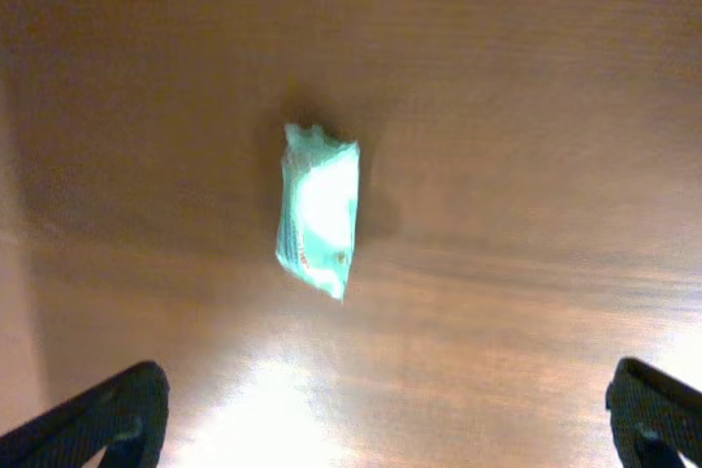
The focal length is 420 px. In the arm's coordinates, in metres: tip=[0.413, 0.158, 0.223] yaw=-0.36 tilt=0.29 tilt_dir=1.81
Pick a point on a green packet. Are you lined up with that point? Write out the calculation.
Green packet: at (320, 161)
Spot straight below the gripper: (454, 214)
Offset right in the picture: about -0.086 m
Offset up in the picture: about 0.040 m
Picture right, in the arm's axes = (cos(yaw), sin(yaw)) = (cos(-0.36), sin(-0.36)) = (0.936, -0.352)
Picture up, in the arm's axes = (-sin(yaw), cos(yaw)) = (0.352, 0.936)
Move = offset right * picture right + offset up * picture up = -0.086 * (0.936, -0.352) + 0.040 * (0.352, 0.936) = (-0.066, 0.068) m
Target = tip + move = (0.413, 0.158) + (-0.066, 0.068) = (0.347, 0.226) m
Length of the move = sqrt((-0.066)^2 + 0.068^2) = 0.095 m
Lined up (within 0.02 m)? 0.095 >= 0.02, so no
